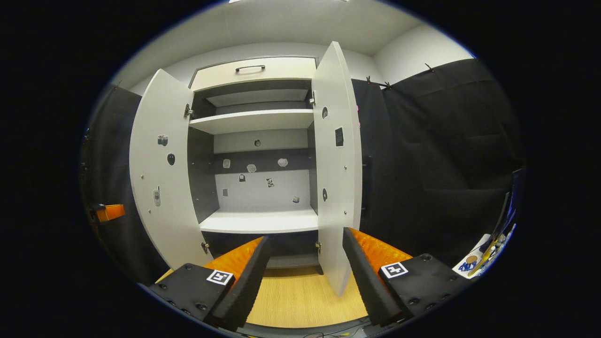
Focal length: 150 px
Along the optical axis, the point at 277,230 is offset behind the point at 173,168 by 13.9 centimeters.
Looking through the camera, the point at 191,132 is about 44.8 centimeters away.
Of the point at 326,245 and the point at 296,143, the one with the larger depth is the point at 296,143.
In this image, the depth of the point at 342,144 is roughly 27.7 centimeters.
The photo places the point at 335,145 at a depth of 31.4 centimeters.
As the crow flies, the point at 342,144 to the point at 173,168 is 50.4 centimeters.
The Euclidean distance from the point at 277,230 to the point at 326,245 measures 18.2 centimeters.
